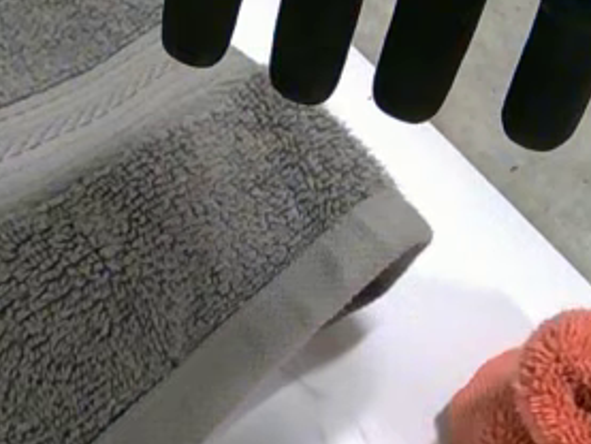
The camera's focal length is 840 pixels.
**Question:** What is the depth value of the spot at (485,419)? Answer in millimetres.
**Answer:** 261

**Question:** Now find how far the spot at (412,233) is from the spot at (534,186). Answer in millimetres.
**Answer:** 373

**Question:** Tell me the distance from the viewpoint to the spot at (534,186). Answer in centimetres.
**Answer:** 60.1

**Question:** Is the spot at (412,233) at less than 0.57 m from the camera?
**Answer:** Yes.

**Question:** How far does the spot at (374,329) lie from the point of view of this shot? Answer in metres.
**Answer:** 0.306

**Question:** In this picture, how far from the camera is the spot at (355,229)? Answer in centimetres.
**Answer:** 24.1

